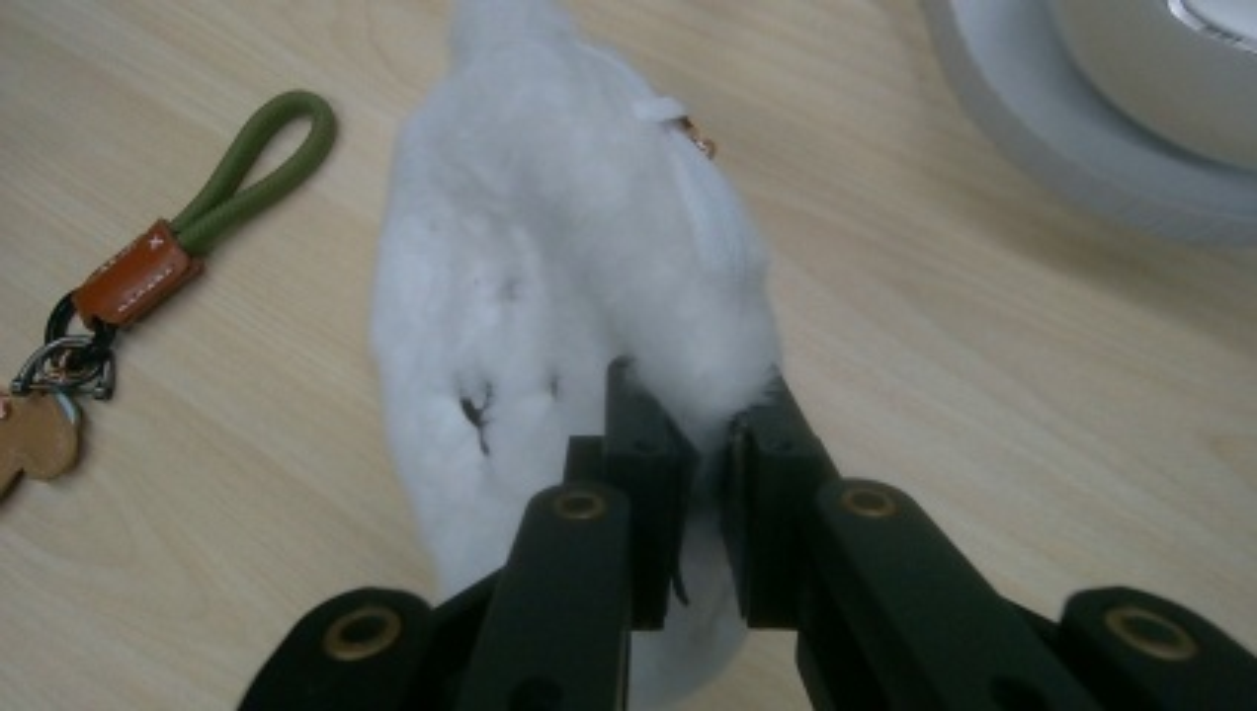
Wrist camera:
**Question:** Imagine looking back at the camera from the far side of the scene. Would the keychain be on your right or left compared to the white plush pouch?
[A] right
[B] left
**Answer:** A

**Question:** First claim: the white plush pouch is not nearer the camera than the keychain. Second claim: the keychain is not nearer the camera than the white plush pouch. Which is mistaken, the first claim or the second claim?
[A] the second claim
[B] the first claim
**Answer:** B

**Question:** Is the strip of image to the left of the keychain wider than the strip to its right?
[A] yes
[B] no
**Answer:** B

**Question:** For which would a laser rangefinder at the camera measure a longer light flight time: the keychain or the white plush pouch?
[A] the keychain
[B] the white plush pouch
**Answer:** A

